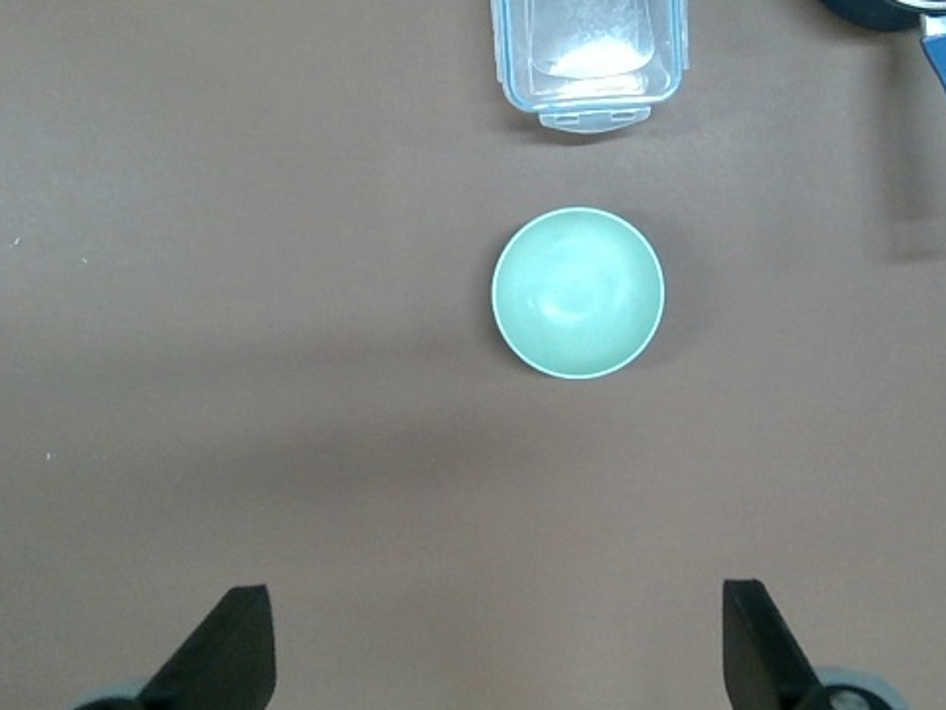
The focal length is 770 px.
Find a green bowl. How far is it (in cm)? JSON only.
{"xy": [576, 284], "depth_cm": 63.3}
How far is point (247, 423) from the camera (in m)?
0.66
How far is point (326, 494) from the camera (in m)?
0.66
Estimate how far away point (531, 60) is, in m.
0.57
